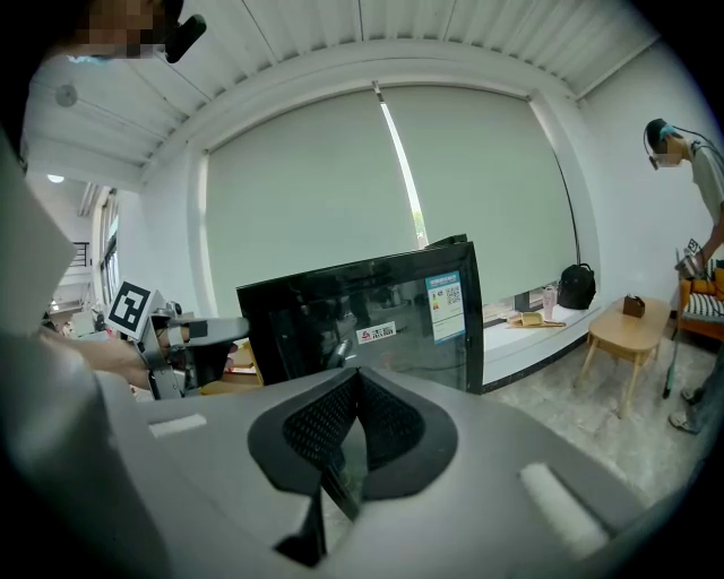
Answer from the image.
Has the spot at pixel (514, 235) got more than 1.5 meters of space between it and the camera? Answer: nope
